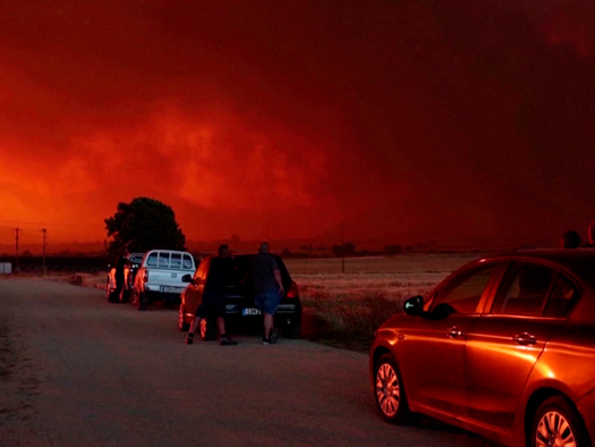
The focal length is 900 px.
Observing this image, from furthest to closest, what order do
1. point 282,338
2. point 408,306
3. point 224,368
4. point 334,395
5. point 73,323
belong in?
point 73,323, point 282,338, point 224,368, point 334,395, point 408,306

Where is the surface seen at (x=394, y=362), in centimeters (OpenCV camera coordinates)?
(99, 142, 914)

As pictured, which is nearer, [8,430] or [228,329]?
[8,430]

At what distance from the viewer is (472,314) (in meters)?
7.76

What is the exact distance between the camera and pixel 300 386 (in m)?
11.5

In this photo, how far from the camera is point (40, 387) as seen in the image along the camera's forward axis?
11691 mm

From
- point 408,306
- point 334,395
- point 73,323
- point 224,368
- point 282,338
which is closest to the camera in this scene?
point 408,306

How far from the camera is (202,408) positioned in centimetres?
993

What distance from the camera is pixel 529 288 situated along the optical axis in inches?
286

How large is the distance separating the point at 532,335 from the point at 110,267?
1254 inches

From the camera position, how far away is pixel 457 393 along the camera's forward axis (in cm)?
785

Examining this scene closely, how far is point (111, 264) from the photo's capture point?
37948 millimetres

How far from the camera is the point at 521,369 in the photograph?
678 cm

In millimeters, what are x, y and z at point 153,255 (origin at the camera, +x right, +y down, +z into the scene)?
(-5051, 1135, 31369)

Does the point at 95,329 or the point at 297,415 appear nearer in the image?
the point at 297,415

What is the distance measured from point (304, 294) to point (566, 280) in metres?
28.9

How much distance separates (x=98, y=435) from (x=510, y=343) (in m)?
4.10

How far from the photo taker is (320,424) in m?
9.02

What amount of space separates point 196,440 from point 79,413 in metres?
2.05

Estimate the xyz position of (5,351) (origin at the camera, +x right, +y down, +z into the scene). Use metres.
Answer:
(-5.23, 2.28, 15.98)

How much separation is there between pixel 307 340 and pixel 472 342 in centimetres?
1039

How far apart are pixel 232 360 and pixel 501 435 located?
25.6ft

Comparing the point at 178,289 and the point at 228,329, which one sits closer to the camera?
the point at 228,329
